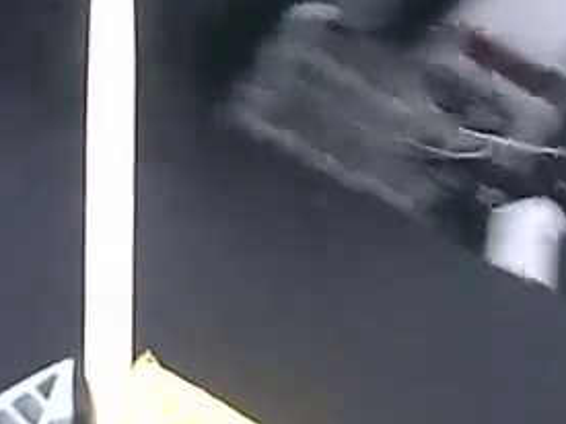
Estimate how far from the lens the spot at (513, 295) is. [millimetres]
About 595mm.
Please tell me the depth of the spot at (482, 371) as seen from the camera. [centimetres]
About 54.8cm.
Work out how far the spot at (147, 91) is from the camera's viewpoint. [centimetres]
About 54.1cm.
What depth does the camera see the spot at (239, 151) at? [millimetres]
About 552mm.
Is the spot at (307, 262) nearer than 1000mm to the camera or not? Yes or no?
Yes.
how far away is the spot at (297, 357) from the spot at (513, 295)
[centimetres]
About 16.8cm.
